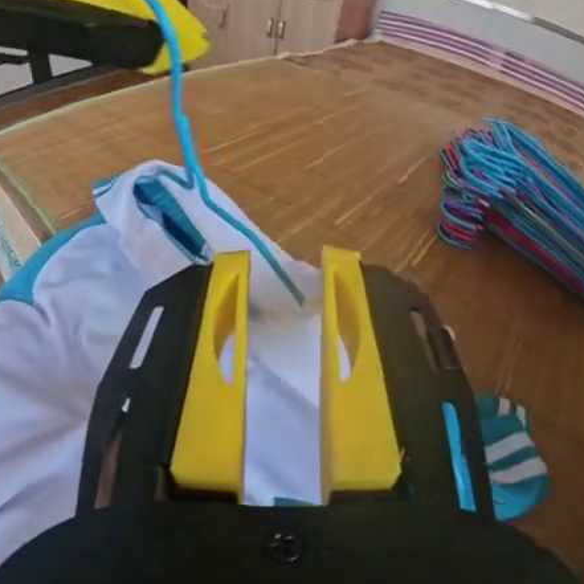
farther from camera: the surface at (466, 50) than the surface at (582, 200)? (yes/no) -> yes
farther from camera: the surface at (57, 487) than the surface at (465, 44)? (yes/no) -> no
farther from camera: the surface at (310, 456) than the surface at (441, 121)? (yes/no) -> no
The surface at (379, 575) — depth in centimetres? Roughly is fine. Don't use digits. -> four centimetres
